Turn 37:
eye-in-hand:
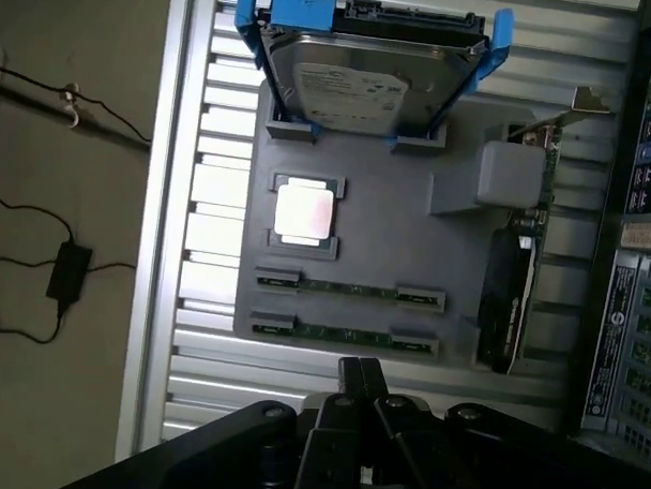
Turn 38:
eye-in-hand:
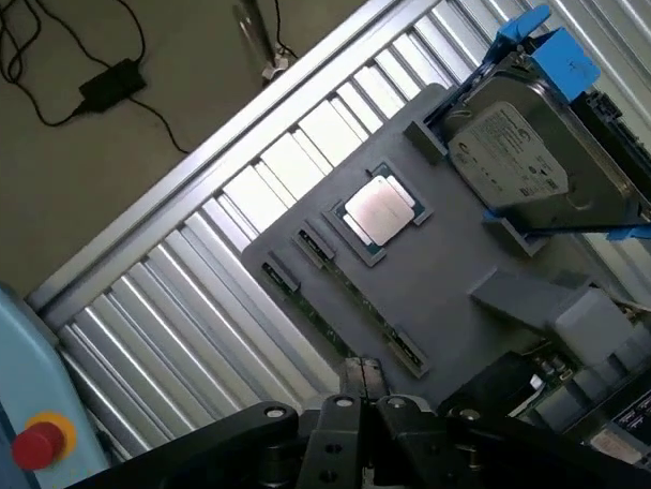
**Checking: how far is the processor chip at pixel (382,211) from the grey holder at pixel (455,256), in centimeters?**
It comes to 7.0 centimeters.

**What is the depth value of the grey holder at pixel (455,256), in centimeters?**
The grey holder at pixel (455,256) sits about 32.9 centimeters away.

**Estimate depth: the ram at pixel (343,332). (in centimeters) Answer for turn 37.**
Around 33.2 centimeters.

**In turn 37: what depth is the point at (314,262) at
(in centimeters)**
It's roughly 33.3 centimeters from the lens.

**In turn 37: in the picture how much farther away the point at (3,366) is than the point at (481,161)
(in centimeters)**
It's 99.0 centimeters farther away.

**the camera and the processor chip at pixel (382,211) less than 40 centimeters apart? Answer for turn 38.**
yes

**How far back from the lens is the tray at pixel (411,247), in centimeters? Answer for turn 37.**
Roughly 33.2 centimeters.

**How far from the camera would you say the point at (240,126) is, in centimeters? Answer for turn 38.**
Maybe 33.1 centimeters.

